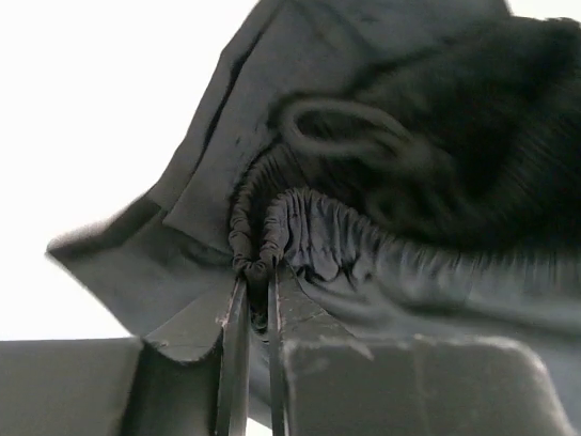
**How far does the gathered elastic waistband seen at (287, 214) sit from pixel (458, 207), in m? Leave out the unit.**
0.071

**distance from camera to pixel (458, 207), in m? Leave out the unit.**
0.172

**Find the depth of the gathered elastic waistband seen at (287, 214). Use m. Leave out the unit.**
0.162

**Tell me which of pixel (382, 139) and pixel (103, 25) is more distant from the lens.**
pixel (382, 139)

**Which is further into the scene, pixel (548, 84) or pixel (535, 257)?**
pixel (535, 257)

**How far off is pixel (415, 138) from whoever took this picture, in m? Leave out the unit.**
0.163

